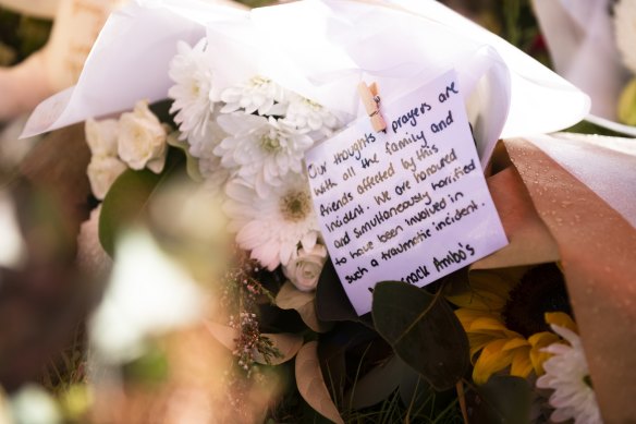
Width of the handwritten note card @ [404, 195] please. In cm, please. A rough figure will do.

~11 centimetres

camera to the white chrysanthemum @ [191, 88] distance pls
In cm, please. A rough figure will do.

~58 centimetres

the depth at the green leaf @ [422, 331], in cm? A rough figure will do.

~51 centimetres

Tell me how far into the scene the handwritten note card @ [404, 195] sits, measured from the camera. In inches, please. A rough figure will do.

~21 inches

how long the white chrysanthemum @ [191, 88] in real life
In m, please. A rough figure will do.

~0.05 metres

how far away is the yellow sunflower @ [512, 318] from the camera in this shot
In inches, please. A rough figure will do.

~22 inches

